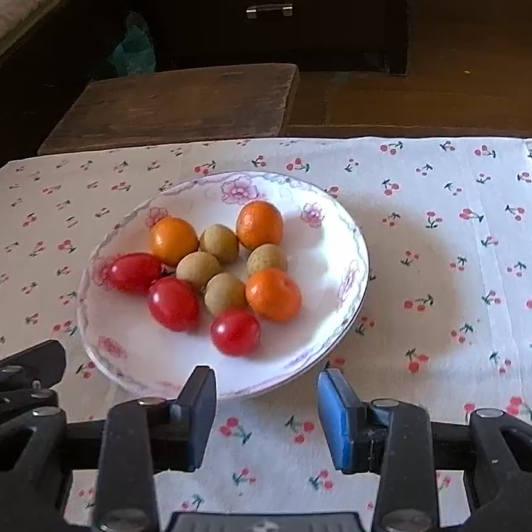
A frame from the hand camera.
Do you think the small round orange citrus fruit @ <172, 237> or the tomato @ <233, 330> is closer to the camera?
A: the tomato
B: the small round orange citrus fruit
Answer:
A: the tomato
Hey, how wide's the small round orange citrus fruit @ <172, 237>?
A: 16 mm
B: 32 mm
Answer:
B: 32 mm
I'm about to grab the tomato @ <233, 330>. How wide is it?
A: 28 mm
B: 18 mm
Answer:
A: 28 mm
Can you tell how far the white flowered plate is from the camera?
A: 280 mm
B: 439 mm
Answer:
A: 280 mm
